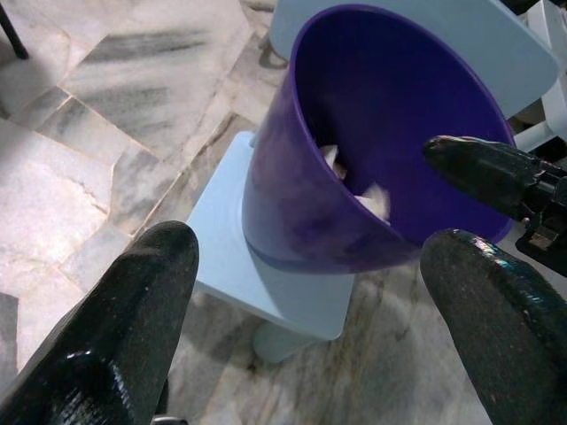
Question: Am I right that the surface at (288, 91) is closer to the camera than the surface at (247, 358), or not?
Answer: Yes.

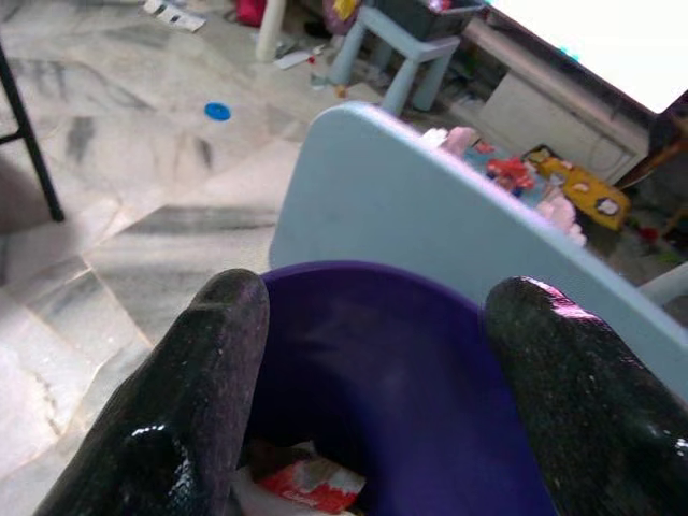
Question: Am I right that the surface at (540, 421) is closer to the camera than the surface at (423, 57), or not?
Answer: Yes.

